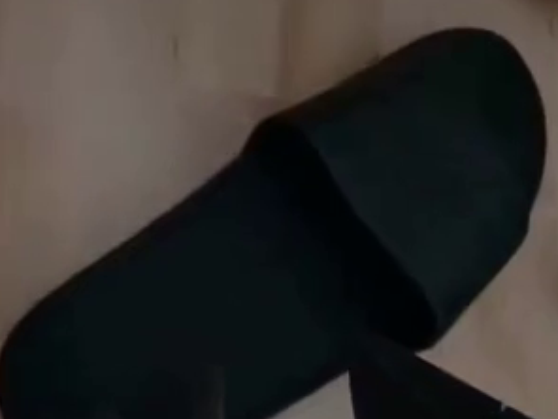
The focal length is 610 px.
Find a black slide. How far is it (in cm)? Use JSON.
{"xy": [344, 240], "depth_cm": 21.4}
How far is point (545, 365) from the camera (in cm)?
27.4
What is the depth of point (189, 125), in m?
0.254
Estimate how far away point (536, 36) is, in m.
0.303
